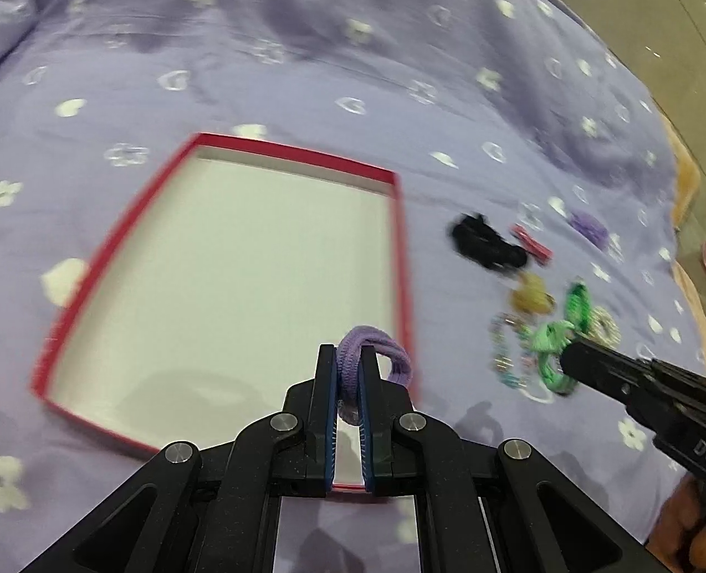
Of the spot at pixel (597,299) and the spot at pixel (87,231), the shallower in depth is the spot at pixel (87,231).
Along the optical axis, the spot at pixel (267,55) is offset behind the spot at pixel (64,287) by 209 mm.
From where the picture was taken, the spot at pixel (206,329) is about 202 mm away.
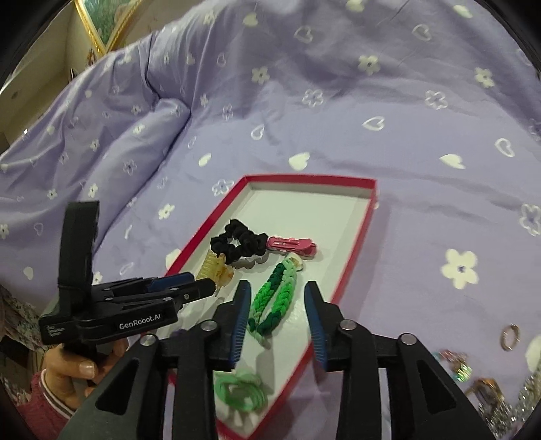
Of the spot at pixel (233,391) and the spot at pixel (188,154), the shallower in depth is the spot at pixel (233,391).
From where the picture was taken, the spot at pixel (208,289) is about 192 mm away.
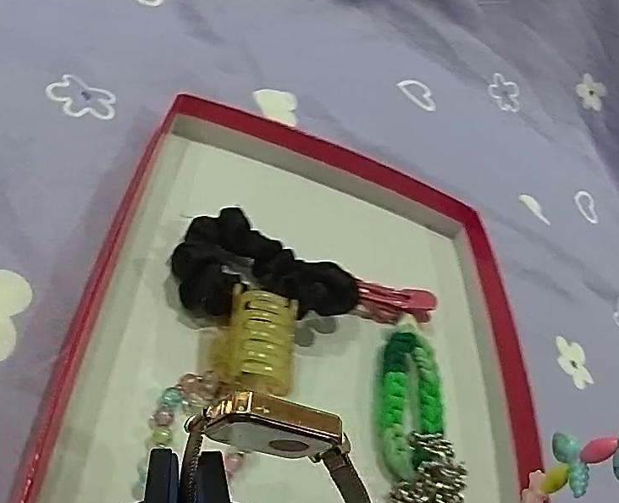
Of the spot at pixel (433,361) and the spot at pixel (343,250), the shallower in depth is the spot at pixel (433,361).
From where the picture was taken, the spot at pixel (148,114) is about 288 mm away.
